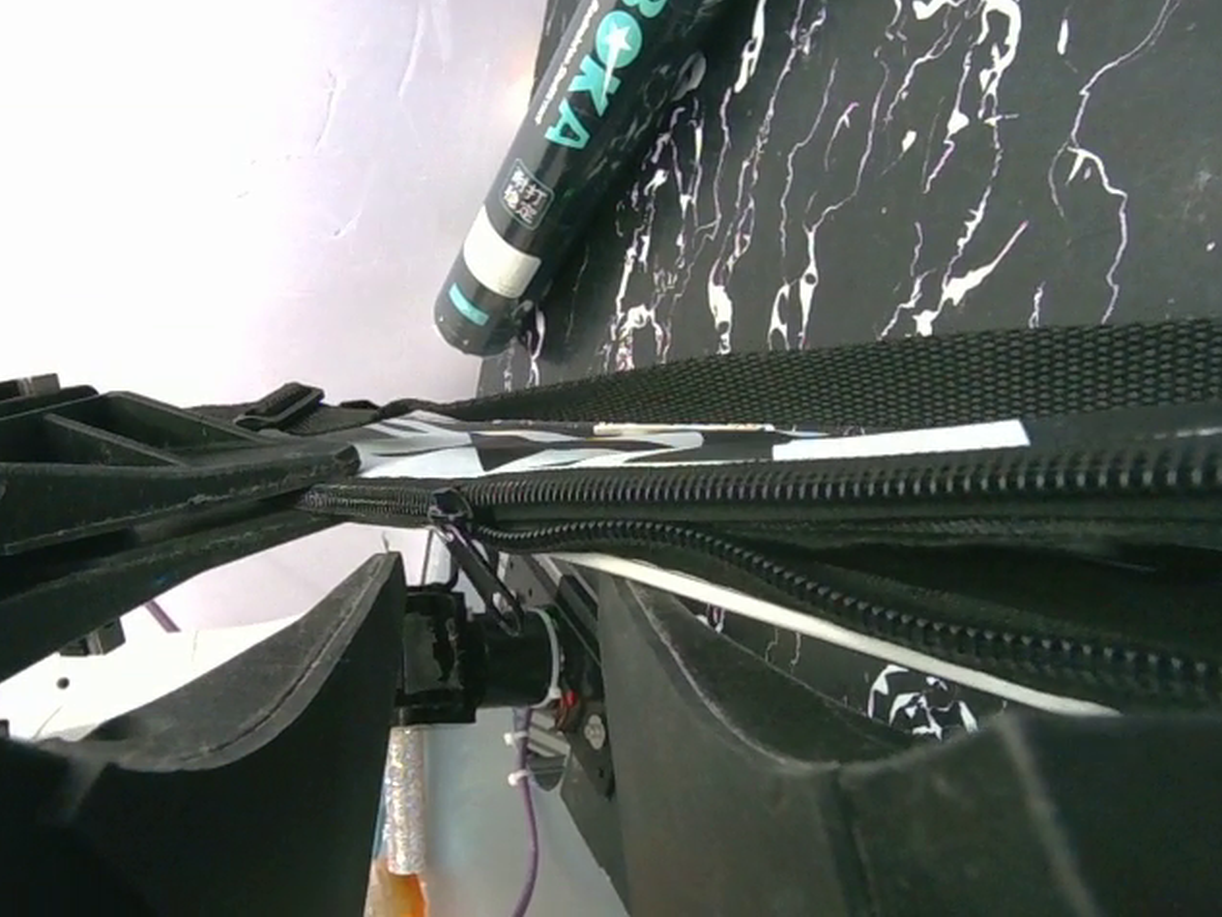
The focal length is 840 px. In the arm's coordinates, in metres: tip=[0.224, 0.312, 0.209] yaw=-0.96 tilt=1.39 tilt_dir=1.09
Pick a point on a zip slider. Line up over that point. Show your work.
Zip slider: pixel (449, 509)
Spot straight below the gripper: (1186, 592)
Error right in the image ≈ -0.006 m
Error up in the image ≈ 0.011 m
Image right, in the arm's axes = (cos(yaw), sin(yaw)) = (cos(-0.96), sin(-0.96)) = (0.574, -0.819)
Image up, in the arm's axes = (-sin(yaw), cos(yaw)) = (0.819, 0.574)
Move = error right × image right + error up × image up = -0.006 × (0.574, -0.819) + 0.011 × (0.819, 0.574) = (0.006, 0.011) m
Goal = tip + move = (0.224, 0.312) + (0.006, 0.011) = (0.230, 0.323) m
Distance to move = √(0.006² + 0.011²) = 0.013 m
Lined up to begin with (within 0.02 m)? 0.013 < 0.02, so yes
